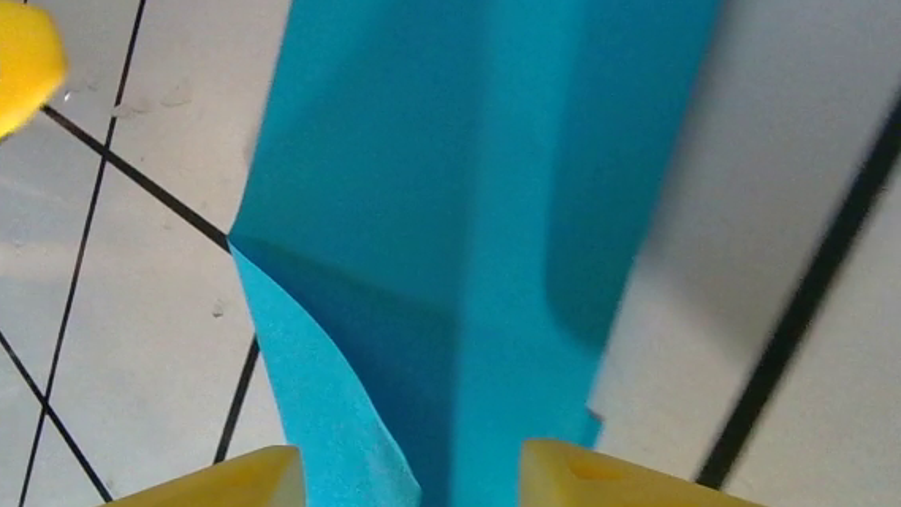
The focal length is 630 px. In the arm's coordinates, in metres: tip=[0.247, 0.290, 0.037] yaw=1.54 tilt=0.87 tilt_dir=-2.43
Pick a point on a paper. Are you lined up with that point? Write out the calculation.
Paper: pixel (505, 143)
Where the gripper would land if lowered vertically: (494, 448)
Gap right in the picture ≈ 0.006 m
Gap up in the picture ≈ 0.054 m
Picture right, in the arm's axes = (cos(yaw), sin(yaw)) = (cos(1.54), sin(1.54)) = (0.031, 1.000)
Picture up, in the arm's axes = (-sin(yaw), cos(yaw)) = (-1.000, 0.031)
Move = gap right × picture right + gap up × picture up = 0.006 × (0.031, 1.000) + 0.054 × (-1.000, 0.031) = (-0.054, 0.008) m
Target = tip + move = (0.247, 0.290) + (-0.054, 0.008) = (0.193, 0.298) m
Distance to move = √((-0.054)² + 0.008²) = 0.055 m
Lined up (within 0.02 m)? 0.055 ≥ 0.02, so no
